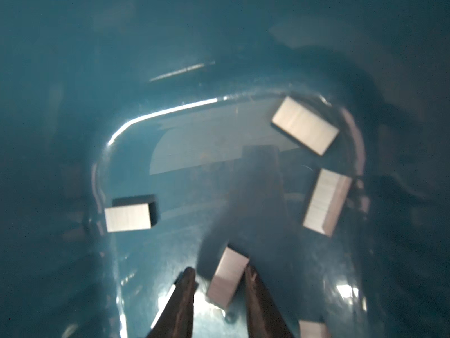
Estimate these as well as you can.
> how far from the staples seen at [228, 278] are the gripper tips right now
I estimate 0.006 m.
